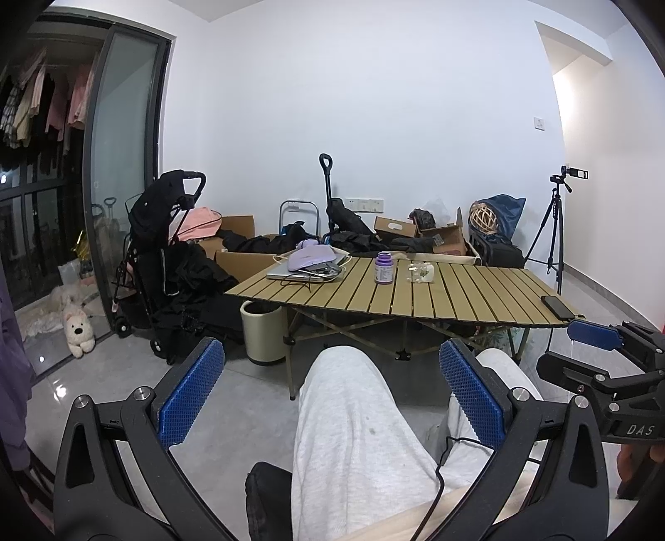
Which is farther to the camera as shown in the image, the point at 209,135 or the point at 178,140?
the point at 209,135

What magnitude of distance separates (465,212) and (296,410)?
1.448 m

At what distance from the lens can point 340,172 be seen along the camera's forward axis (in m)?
1.605

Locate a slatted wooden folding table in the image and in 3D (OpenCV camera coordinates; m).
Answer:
(457, 291), at (0.402, 0.082, 0.737)

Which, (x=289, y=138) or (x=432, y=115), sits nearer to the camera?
(x=432, y=115)

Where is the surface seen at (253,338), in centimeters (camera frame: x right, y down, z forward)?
(-34.9, 33.1, 109.5)

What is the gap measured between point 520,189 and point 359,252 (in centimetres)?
118.6

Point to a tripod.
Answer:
(553, 233)

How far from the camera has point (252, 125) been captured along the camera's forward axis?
1658mm

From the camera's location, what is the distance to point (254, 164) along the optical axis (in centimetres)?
173.9

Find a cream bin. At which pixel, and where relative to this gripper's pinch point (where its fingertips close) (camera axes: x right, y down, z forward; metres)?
(264, 333), offset (-0.291, 0.263, 0.948)

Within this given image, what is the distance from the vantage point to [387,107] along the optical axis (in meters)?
1.403

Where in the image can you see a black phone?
(559,307)

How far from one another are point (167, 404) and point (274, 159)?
1856mm

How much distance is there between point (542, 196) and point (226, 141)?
2368 millimetres

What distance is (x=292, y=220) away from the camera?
1774 millimetres

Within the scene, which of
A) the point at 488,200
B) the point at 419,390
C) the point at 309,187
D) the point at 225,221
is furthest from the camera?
the point at 225,221

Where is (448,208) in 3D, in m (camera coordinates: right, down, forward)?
(0.740, -0.360, 1.464)

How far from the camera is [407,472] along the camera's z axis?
0.211 m

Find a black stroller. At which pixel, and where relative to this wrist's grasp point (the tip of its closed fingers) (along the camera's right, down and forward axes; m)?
[166,250], offset (-0.806, -0.112, 0.945)

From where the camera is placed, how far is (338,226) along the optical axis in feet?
4.868

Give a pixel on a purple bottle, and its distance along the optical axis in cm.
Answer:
(383, 269), 81.3 cm

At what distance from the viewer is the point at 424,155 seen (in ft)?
4.678
